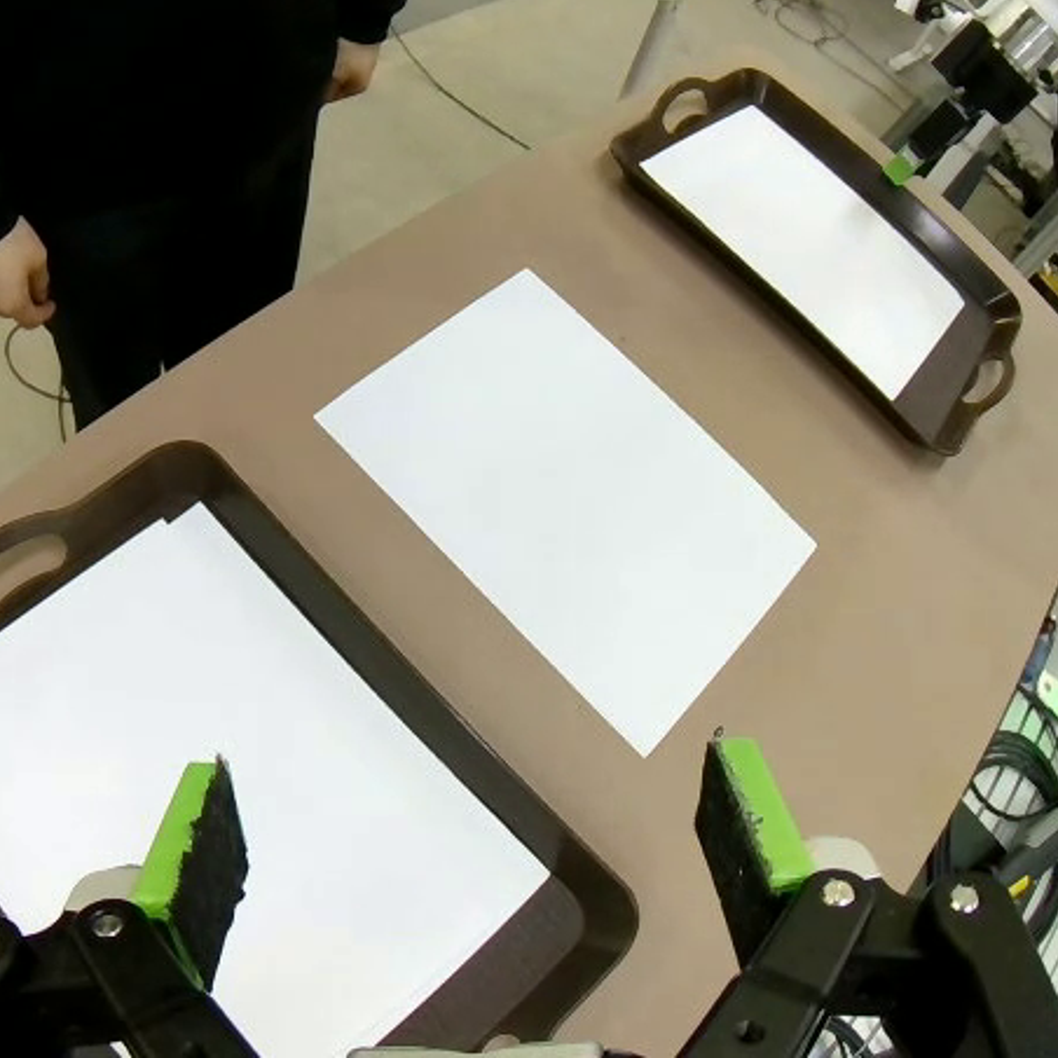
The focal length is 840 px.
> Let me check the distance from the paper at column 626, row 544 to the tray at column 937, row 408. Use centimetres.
34.8 cm
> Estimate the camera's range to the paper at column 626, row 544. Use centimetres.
54.1 cm
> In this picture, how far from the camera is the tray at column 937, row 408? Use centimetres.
64.2 cm
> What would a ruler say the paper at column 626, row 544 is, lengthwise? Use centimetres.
29.7 cm
